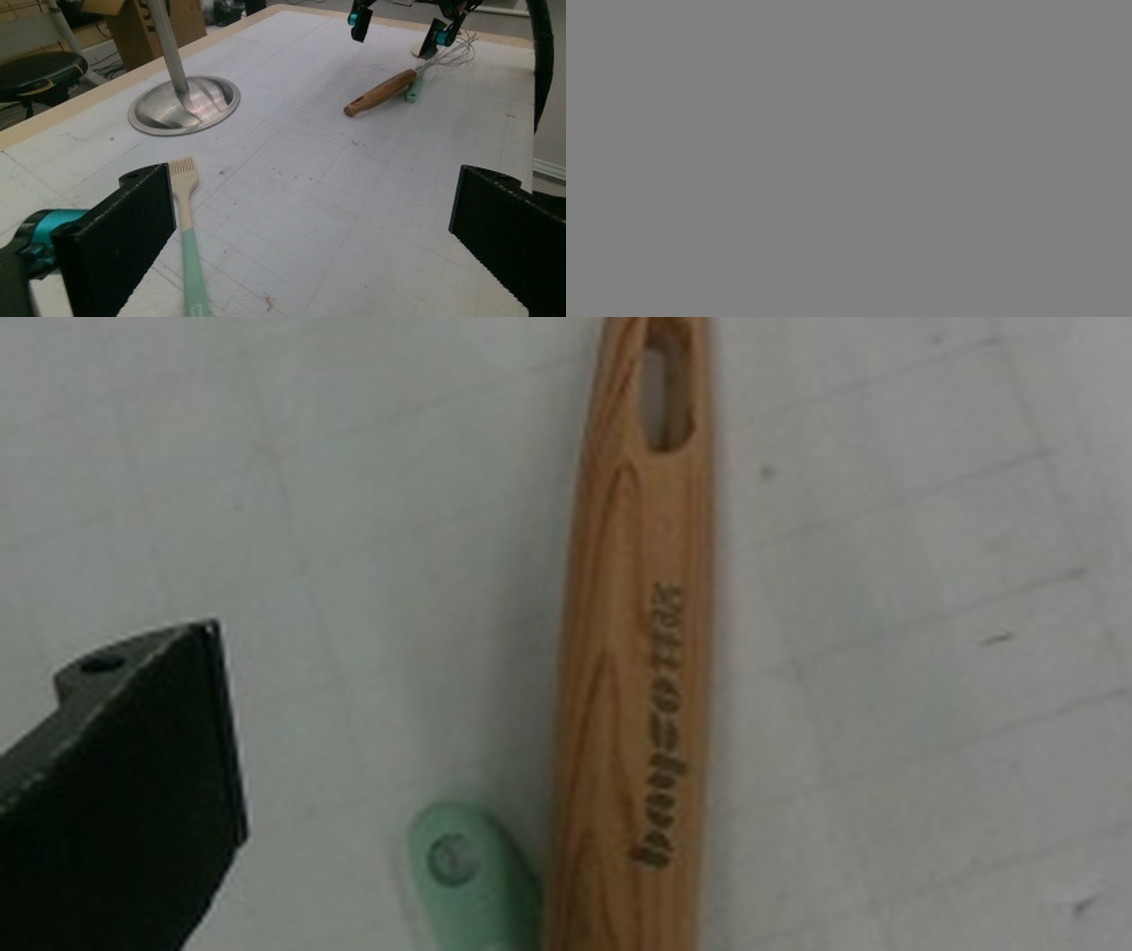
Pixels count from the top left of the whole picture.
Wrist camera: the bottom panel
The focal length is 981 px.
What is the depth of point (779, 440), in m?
0.154
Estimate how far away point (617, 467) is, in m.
0.139
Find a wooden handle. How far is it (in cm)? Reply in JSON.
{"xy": [644, 733], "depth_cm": 13.3}
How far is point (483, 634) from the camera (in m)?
0.154
